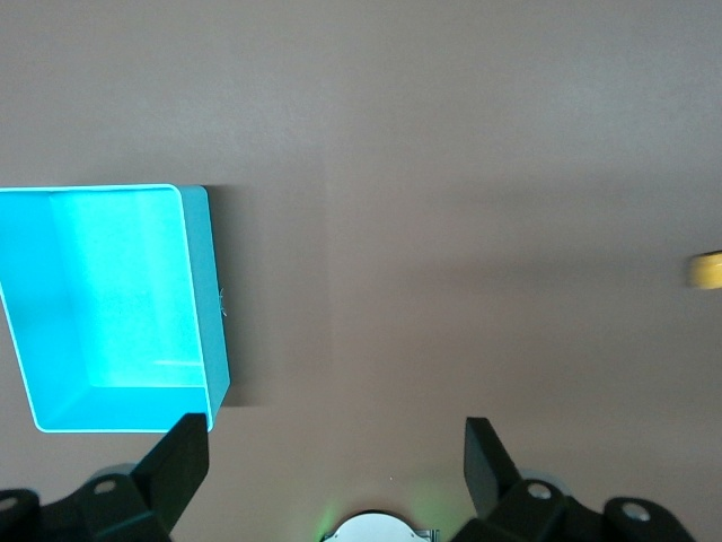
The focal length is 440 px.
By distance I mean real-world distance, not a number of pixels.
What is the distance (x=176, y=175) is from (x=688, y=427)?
0.830 meters

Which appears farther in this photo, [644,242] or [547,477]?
[547,477]

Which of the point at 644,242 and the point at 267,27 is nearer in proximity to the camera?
the point at 267,27

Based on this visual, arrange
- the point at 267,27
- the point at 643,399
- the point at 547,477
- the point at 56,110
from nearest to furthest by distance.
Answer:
the point at 267,27
the point at 56,110
the point at 643,399
the point at 547,477

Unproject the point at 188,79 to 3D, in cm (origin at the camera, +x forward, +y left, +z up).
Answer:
(54.7, 22.1, 24.7)

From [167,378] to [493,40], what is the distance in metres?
0.652

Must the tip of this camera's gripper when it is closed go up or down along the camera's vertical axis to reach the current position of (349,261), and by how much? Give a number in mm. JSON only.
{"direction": "up", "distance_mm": 82}

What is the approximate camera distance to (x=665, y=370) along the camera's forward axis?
24.94 inches

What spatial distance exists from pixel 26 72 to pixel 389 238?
1.671 ft

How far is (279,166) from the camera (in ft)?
1.879

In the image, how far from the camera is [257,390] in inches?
26.16

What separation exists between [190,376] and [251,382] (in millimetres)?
95

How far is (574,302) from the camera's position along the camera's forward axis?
0.610 metres

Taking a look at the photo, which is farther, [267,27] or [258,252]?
[258,252]

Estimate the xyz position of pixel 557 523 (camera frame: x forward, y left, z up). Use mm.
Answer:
(95, -42, -54)

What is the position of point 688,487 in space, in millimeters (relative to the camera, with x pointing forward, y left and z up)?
(686, -512, -334)

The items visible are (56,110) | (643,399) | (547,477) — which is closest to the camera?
(56,110)

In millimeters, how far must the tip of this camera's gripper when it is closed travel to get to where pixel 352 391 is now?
507

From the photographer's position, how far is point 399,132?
0.556m

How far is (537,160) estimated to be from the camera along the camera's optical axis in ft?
1.836

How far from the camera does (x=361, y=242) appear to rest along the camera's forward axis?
1.957 feet

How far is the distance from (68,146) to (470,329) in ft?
1.973

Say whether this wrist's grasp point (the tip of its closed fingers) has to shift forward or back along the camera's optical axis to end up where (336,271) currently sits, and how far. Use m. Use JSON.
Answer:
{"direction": "forward", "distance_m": 0.445}

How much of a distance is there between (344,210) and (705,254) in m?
0.491

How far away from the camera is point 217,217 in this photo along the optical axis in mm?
594

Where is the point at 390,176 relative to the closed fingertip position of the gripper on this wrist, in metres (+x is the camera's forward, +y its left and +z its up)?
(0.407, -0.045, 0.192)

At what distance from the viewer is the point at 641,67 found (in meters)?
0.526
